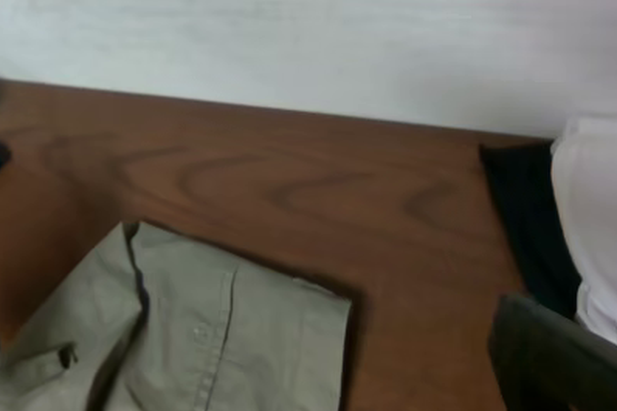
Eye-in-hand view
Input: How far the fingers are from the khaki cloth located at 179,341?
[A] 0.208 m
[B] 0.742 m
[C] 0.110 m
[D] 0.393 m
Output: [D] 0.393 m
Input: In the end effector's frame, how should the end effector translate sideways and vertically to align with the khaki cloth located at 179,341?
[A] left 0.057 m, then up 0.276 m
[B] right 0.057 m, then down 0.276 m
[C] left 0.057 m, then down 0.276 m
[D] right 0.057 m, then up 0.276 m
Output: [C] left 0.057 m, then down 0.276 m
